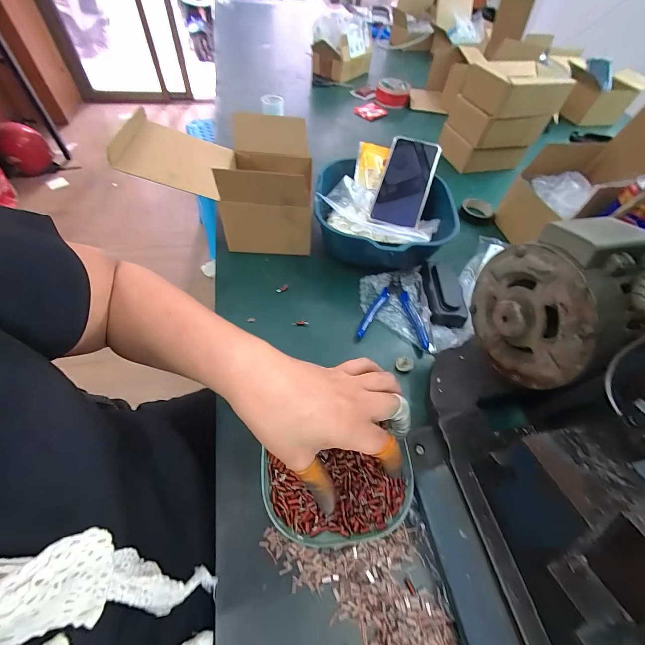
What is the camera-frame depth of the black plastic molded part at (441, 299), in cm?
41.2
